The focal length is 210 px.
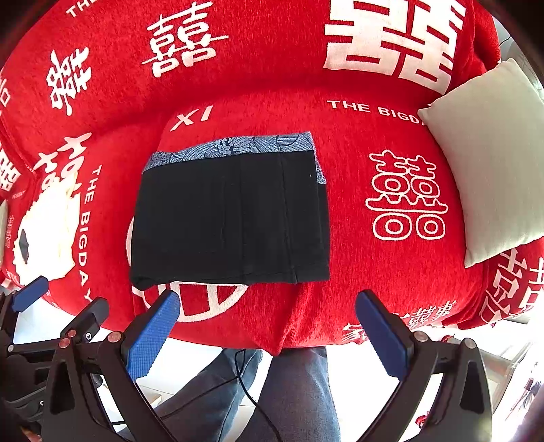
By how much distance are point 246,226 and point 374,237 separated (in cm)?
19.8

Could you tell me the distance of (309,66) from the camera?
1.018ft

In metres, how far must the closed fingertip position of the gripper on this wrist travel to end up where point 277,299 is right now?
0.178

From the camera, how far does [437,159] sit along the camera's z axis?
32.0 cm

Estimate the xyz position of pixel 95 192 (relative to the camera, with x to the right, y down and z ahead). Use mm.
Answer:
(-411, -92, 365)

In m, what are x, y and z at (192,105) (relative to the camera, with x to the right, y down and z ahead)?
(-0.177, -0.292, 0.400)

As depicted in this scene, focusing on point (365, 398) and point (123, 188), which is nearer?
point (123, 188)

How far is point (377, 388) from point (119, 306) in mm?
1157

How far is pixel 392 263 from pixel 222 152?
0.999 ft

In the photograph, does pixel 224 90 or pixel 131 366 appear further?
pixel 224 90

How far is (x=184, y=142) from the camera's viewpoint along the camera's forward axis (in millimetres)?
379

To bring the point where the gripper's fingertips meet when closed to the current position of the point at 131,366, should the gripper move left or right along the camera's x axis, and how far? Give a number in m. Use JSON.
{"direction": "left", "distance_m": 0.055}

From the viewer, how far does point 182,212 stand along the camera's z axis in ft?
0.855

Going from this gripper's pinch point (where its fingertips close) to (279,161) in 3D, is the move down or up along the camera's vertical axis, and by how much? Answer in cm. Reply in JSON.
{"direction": "up", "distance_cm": 12.4}

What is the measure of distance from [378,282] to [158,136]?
551 millimetres

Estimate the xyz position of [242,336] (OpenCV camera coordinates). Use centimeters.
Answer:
(-4.1, 17.0, 30.7)

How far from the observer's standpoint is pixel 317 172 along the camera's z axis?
257 mm

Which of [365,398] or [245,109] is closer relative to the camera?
[245,109]

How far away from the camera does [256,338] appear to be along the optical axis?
30.4 cm

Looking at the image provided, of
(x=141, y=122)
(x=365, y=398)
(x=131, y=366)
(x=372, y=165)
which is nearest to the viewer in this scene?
(x=131, y=366)

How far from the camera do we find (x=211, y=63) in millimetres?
295

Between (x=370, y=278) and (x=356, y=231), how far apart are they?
0.077 m

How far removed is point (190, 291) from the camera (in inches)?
12.13

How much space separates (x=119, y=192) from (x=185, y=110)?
24.1 centimetres

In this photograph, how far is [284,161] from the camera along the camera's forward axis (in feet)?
0.837

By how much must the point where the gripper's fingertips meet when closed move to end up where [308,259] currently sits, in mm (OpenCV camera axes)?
(44, -3, 107)

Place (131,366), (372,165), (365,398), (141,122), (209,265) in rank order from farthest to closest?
(365,398) > (141,122) > (372,165) > (209,265) > (131,366)
